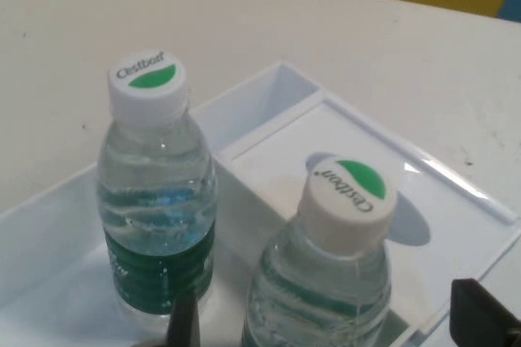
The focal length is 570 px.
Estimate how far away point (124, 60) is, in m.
0.236
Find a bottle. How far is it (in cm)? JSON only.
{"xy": [319, 293], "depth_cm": 22.2}
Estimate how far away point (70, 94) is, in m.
0.506
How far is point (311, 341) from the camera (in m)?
0.237
